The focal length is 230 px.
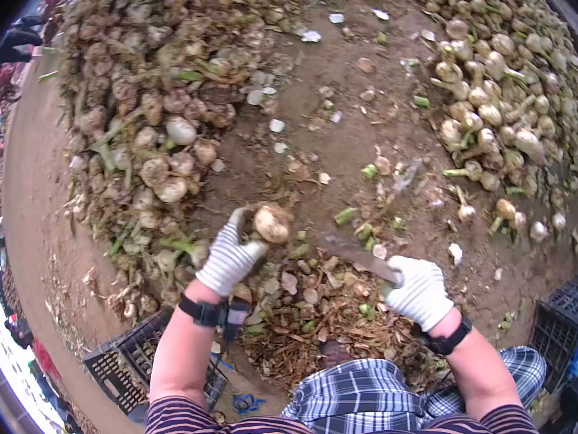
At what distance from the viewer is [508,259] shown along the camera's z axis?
386 mm

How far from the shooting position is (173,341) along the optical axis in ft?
0.831

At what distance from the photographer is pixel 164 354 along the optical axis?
0.244 metres

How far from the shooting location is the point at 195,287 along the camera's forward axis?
0.965 feet

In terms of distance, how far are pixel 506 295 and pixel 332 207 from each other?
54.1 centimetres

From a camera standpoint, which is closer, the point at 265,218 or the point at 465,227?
the point at 265,218

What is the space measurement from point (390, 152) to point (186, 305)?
1.485 feet

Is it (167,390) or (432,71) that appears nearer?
(167,390)

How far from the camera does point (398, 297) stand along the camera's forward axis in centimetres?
26.9

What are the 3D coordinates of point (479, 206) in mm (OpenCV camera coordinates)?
(429, -27, 396)

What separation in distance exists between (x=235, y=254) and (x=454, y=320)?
1.039 ft

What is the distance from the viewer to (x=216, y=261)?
0.311 metres

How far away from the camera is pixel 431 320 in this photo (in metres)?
0.240

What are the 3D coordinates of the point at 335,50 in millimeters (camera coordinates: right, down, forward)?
(97, -376, 418)

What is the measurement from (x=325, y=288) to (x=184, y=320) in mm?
285

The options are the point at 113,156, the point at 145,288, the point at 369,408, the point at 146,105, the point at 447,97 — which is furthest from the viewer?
the point at 145,288

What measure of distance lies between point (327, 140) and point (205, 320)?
386mm

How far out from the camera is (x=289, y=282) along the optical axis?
47.1 centimetres

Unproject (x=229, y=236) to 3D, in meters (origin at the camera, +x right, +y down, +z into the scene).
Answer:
(-0.085, 0.027, 0.323)

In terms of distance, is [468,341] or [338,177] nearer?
[468,341]

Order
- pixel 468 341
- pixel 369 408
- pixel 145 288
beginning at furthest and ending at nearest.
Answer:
pixel 145 288, pixel 468 341, pixel 369 408

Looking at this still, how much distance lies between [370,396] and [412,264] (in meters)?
0.183

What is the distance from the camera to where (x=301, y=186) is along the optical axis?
452 millimetres
